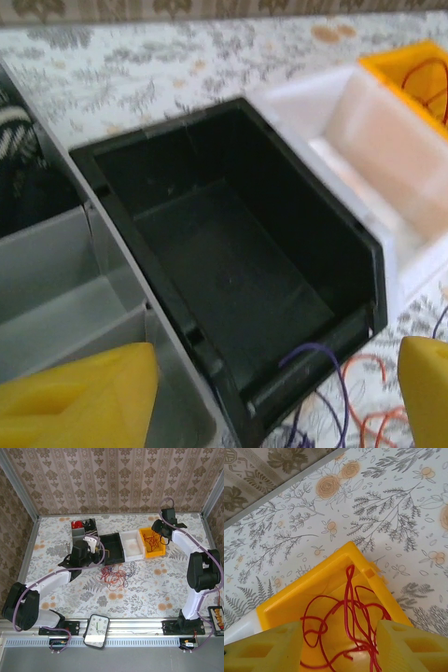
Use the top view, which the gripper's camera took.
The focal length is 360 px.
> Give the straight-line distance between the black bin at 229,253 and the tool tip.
0.179 meters.
